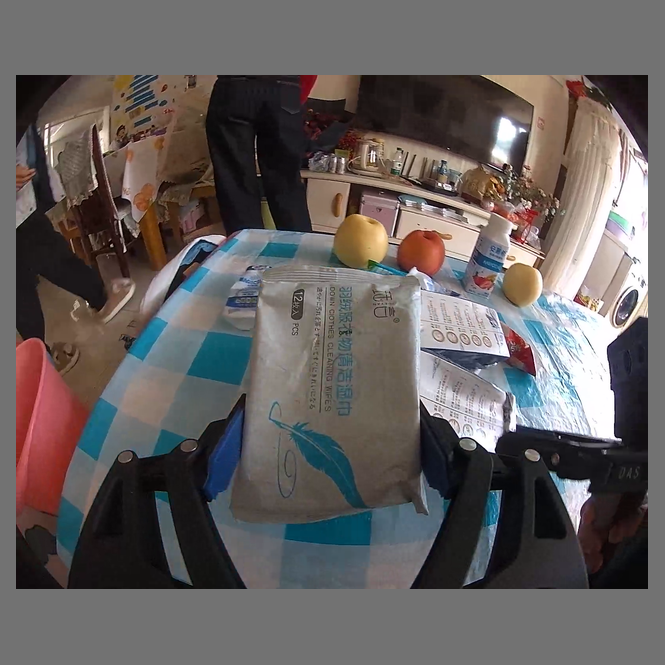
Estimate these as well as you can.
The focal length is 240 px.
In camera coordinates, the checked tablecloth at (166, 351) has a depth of nine inches.
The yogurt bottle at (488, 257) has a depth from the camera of twelve inches.
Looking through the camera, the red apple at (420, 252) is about thirteen inches away.
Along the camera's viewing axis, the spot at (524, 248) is forty-six inches out.
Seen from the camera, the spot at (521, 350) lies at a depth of nine inches.
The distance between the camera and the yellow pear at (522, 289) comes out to thirteen inches.
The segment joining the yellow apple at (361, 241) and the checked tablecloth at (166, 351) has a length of eleven inches.
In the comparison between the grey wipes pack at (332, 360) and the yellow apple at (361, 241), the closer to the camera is the grey wipes pack.
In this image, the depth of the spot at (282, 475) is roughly three inches.
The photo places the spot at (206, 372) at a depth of eight inches.
